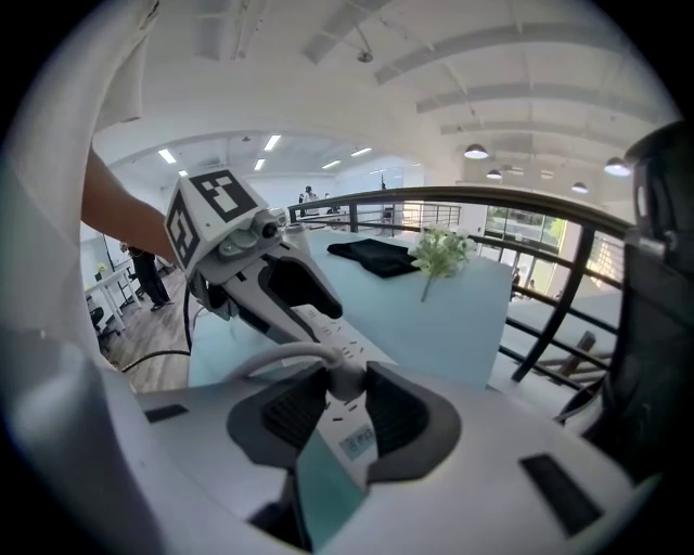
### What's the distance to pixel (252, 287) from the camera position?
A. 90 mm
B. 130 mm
B.

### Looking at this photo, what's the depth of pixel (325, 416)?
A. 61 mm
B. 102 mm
B.

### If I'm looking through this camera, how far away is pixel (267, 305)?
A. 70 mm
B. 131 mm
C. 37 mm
B.

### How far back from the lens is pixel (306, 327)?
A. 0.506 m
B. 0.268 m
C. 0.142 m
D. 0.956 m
C.

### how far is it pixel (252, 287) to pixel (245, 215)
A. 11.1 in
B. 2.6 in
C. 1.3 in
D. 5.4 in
B.

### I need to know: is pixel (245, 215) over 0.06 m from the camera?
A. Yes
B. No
A.

